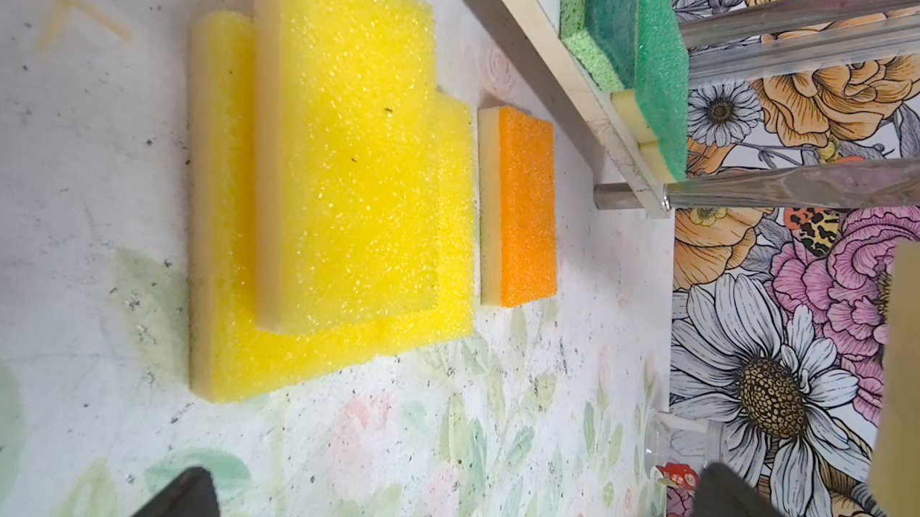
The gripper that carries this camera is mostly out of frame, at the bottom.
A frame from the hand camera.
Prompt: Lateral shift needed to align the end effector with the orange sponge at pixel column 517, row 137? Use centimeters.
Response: right 4.0 cm

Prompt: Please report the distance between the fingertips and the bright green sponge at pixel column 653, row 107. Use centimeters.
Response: roughly 30.1 cm

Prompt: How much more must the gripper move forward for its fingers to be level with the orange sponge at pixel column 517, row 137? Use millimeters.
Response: roughly 231 mm

